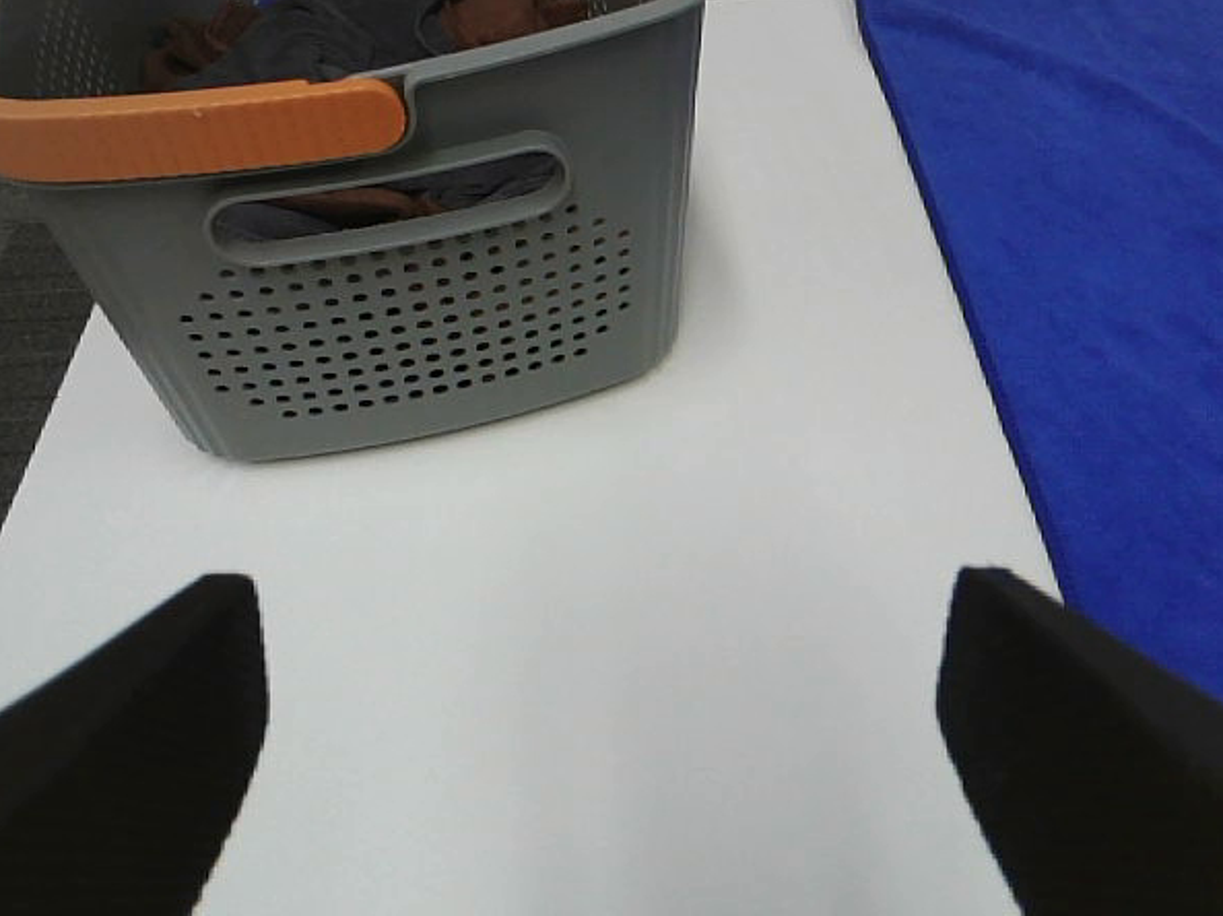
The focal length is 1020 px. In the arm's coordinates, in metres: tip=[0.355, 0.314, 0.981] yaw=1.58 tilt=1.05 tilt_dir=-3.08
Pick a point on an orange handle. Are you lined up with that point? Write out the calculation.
Orange handle: pixel (172, 131)
Where the gripper would land, going straight down: below the image
Gap right in the image ≈ -0.130 m
Gap up in the image ≈ 0.193 m
Image right, in the arm's axes = (cos(yaw), sin(yaw)) = (cos(1.58), sin(1.58)) = (-0.009, 1.000)
Image up, in the arm's axes = (-sin(yaw), cos(yaw)) = (-1.000, -0.009)
Move = gap right × image right + gap up × image up = -0.130 × (-0.009, 1.000) + 0.193 × (-1.000, -0.009) = (-0.192, -0.132) m
Goal = tip + move = (0.355, 0.314) + (-0.192, -0.132) = (0.163, 0.182) m
Distance to move = √((-0.192)² + (-0.132)²) = 0.233 m
Lined up (within 0.02 m)? 0.233 ≥ 0.02, so no
